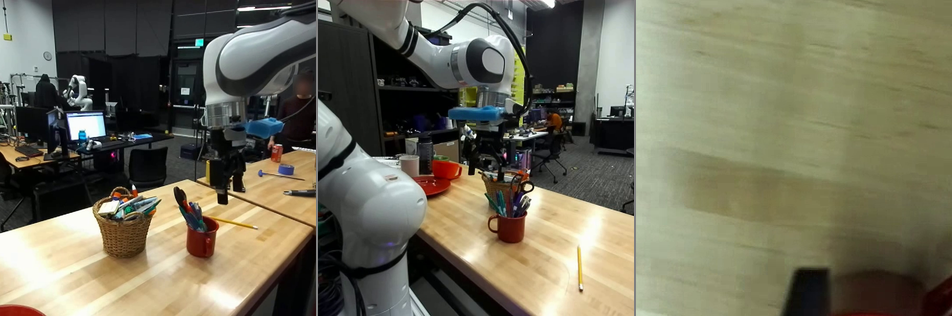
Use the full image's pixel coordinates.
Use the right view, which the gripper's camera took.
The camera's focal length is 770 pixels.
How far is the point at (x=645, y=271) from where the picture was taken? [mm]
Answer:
370
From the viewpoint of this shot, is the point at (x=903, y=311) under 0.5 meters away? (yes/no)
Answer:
Yes
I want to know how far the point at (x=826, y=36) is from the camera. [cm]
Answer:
34.7
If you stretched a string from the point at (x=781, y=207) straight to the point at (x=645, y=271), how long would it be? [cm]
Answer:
7.1
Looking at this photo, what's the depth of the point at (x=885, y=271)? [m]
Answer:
0.354
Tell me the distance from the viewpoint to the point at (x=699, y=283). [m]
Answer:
0.367
